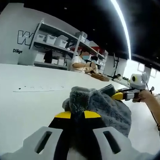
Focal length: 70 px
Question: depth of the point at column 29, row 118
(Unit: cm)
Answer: I'd say 11.4 centimetres.

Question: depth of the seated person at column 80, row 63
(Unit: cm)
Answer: I'd say 137.6 centimetres.

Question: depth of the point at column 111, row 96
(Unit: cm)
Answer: I'd say 24.4 centimetres.

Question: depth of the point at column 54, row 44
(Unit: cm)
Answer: I'd say 191.0 centimetres.

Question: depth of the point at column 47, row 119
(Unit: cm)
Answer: I'd say 14.0 centimetres.

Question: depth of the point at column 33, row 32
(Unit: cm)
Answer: I'd say 155.3 centimetres.

